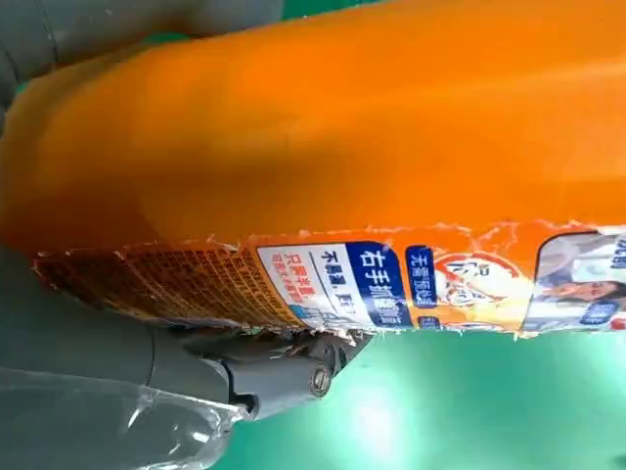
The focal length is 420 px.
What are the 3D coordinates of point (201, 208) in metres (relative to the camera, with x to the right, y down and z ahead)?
(-0.023, -0.006, 0.086)

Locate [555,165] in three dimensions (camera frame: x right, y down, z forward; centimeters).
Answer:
(3.8, -1.1, 6.9)

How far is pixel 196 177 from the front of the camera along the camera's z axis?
0.085 m

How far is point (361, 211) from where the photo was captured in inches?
3.06

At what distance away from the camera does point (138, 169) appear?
8.7cm

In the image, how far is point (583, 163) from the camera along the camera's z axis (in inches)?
2.67

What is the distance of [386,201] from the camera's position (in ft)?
0.250

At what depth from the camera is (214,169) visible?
0.083 metres

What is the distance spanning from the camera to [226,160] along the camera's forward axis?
8.2 cm

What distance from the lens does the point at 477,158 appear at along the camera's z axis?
0.071m

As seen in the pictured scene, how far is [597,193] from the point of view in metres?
0.068
